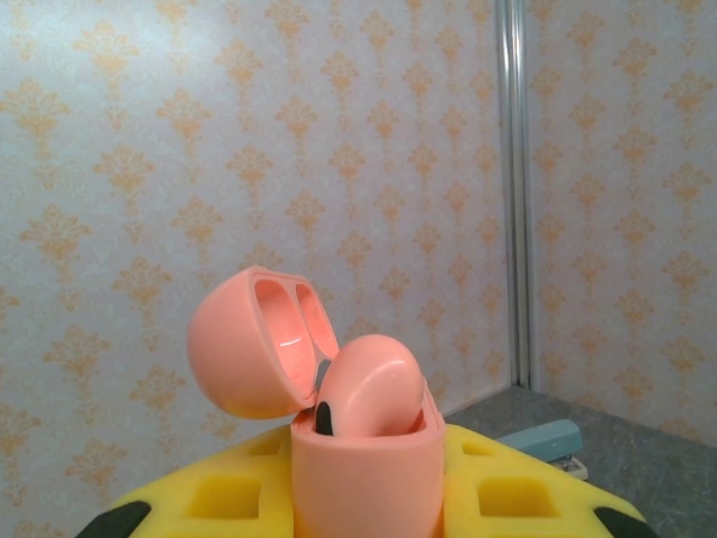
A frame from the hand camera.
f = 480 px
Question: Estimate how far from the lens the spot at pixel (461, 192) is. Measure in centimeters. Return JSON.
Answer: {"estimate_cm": 80.5}

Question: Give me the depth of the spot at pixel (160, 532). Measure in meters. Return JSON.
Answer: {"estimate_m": 0.056}

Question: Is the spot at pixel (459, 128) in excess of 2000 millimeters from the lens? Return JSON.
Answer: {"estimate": false}

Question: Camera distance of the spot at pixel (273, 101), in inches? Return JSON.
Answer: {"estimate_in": 23.9}

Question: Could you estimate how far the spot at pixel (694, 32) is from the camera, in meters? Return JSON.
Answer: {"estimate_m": 0.619}

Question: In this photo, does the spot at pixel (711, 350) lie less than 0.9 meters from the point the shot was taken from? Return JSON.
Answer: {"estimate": true}

